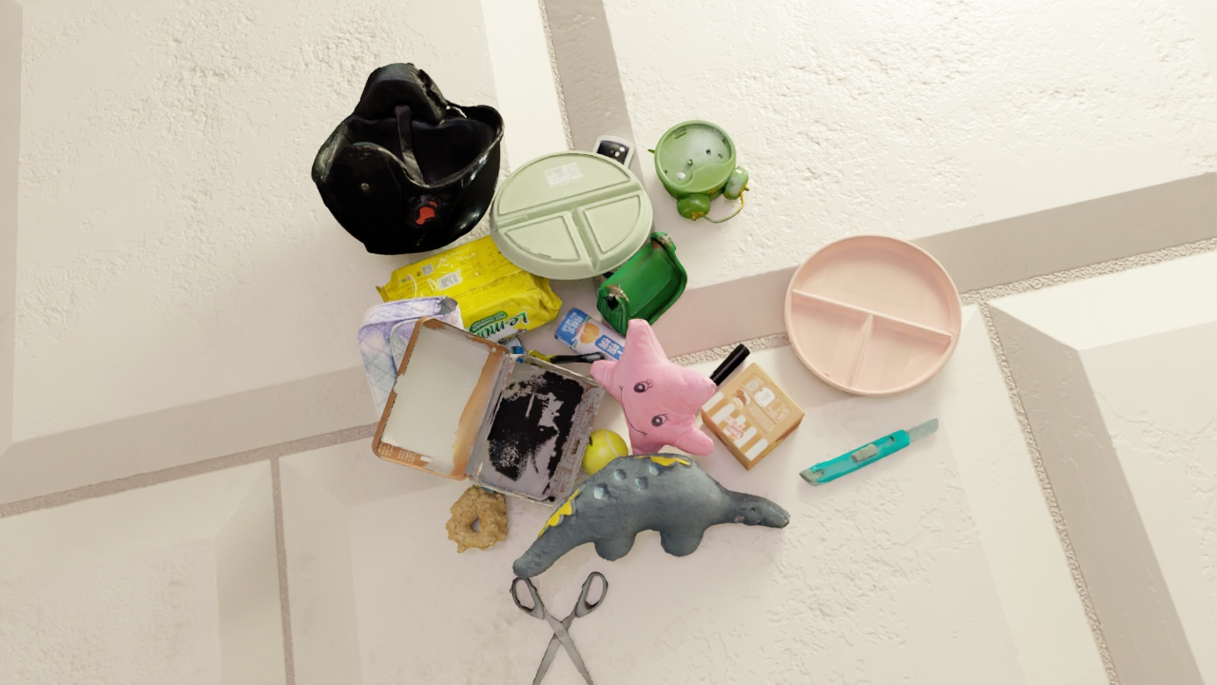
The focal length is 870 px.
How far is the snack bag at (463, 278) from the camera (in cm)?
122.0
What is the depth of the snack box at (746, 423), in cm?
112.7
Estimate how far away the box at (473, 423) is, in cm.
109.3
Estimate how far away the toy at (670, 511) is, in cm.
108.8
